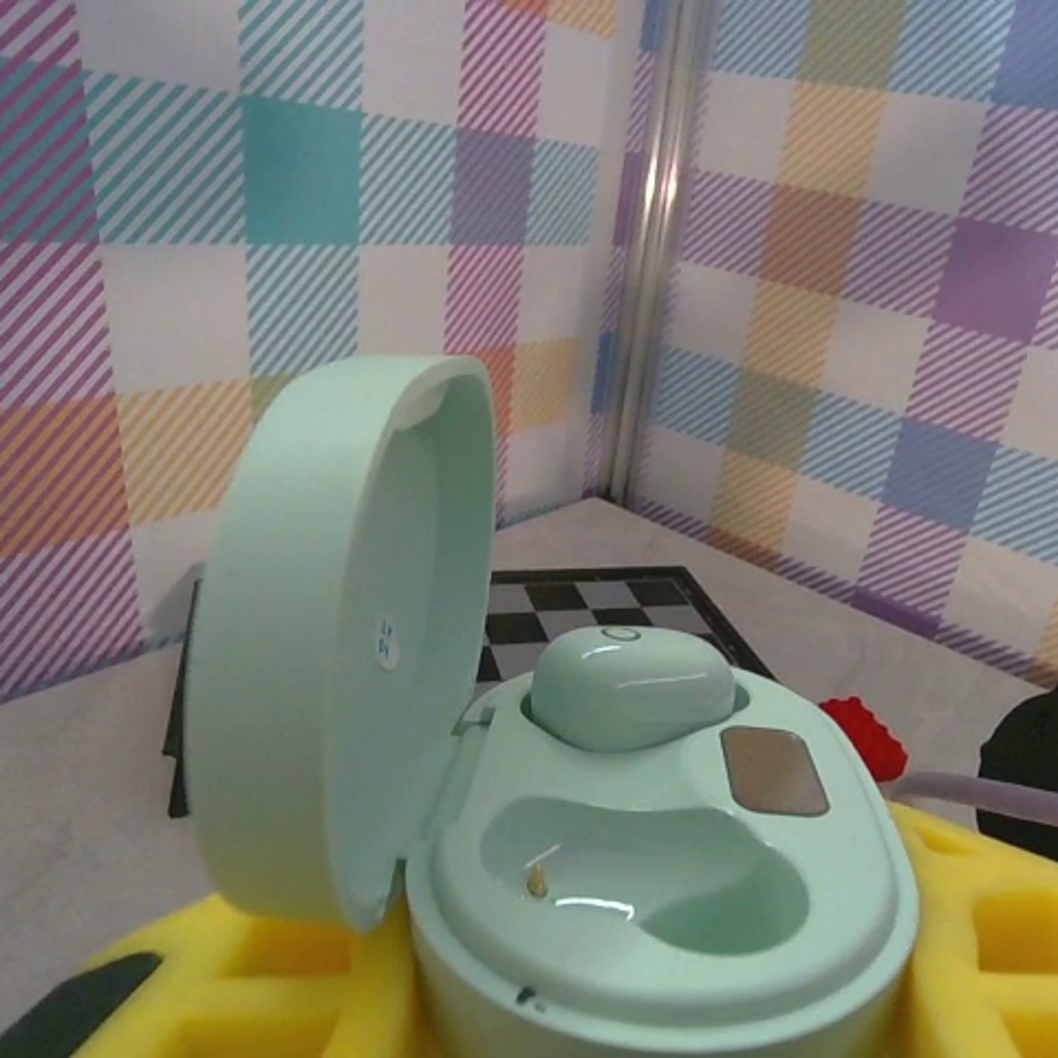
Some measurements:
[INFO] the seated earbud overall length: 2.0 centimetres
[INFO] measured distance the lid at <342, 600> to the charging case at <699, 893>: 3.6 centimetres
